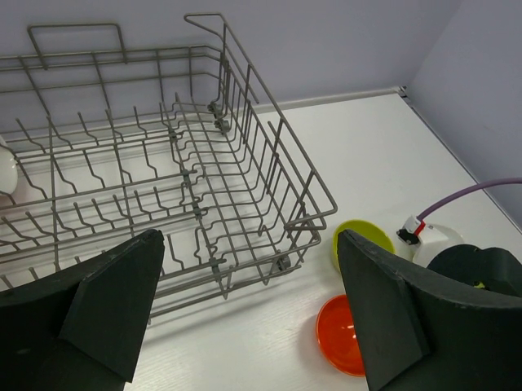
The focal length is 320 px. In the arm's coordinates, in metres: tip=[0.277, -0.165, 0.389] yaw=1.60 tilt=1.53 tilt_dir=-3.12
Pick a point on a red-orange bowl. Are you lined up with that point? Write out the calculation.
Red-orange bowl: pixel (334, 326)
Where the gripper would land if it went straight down: (217, 370)
Gap right in the picture: about 0.172 m
Gap up in the picture: about 0.060 m
Picture right, in the arm's axes = (cos(yaw), sin(yaw)) = (cos(1.60), sin(1.60)) = (-0.029, 1.000)
Picture up, in the arm's axes = (-sin(yaw), cos(yaw)) = (-1.000, -0.029)
Move = gap right * picture right + gap up * picture up = 0.172 * (-0.029, 1.000) + 0.060 * (-1.000, -0.029) = (-0.065, 0.170) m
Goal = tip + move = (0.277, -0.165) + (-0.065, 0.170) = (0.212, 0.005) m
Length of the move = sqrt((-0.065)^2 + 0.170^2) = 0.182 m
Lined up (within 0.02 m)? 0.182 >= 0.02, so no
